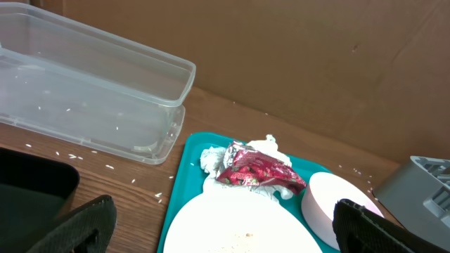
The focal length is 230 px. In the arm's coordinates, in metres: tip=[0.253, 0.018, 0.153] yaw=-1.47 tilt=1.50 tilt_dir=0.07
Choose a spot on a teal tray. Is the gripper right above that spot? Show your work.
Teal tray: at (191, 176)
Where the gripper would land: below the image
Error right in the image ~ 0.007 m
Error up in the image ~ 0.184 m
Image right, in the arm's axes = (cos(yaw), sin(yaw)) = (cos(-1.47), sin(-1.47)) = (0.101, -0.995)
Image up, in the arm's axes = (-sin(yaw), cos(yaw)) = (0.995, 0.101)
Move = error right * image right + error up * image up = 0.007 * (0.101, -0.995) + 0.184 * (0.995, 0.101) = (0.184, 0.012) m
New position = tip + move = (0.253, 0.018) + (0.184, 0.012) = (0.437, 0.030) m
Length of the move = sqrt(0.184**2 + 0.012**2) = 0.184 m
Lined up (within 0.02 m)? 0.184 >= 0.02, so no
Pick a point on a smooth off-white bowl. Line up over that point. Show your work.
Smooth off-white bowl: at (328, 189)
Where the gripper would land: below the image
Error right in the image ~ 0.202 m
Error up in the image ~ 0.178 m
Image right, in the arm's axes = (cos(yaw), sin(yaw)) = (cos(-1.47), sin(-1.47)) = (0.101, -0.995)
Image up, in the arm's axes = (-sin(yaw), cos(yaw)) = (0.995, 0.101)
Move = error right * image right + error up * image up = 0.202 * (0.101, -0.995) + 0.178 * (0.995, 0.101) = (0.198, -0.183) m
New position = tip + move = (0.253, 0.018) + (0.198, -0.183) = (0.451, -0.165) m
Length of the move = sqrt(0.198**2 + (-0.183)**2) = 0.270 m
Lined up before moving (within 0.02 m)? 0.270 >= 0.02, so no
